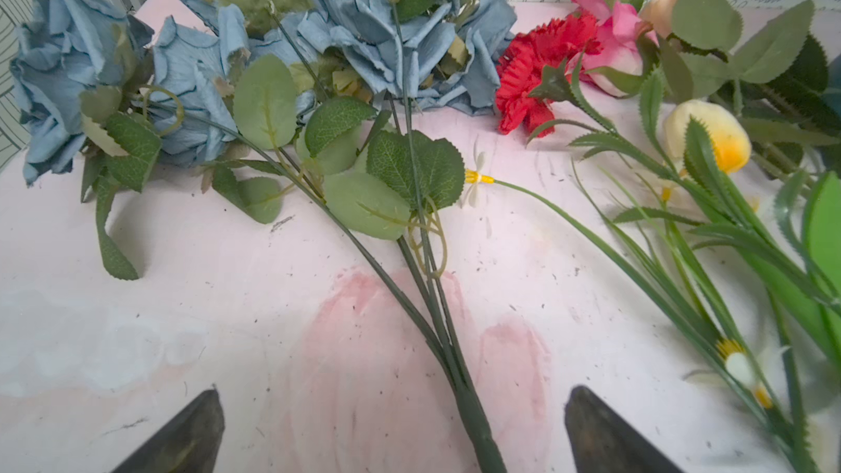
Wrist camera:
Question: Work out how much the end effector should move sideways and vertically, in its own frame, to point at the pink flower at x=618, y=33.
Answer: right 14.9 cm / up 8.1 cm

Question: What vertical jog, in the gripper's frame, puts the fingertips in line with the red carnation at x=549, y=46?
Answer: up 7.6 cm

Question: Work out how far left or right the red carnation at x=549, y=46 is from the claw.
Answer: right 8.9 cm

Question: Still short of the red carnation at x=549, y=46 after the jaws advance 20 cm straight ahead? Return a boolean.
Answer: false

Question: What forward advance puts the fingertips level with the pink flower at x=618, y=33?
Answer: 19.5 cm

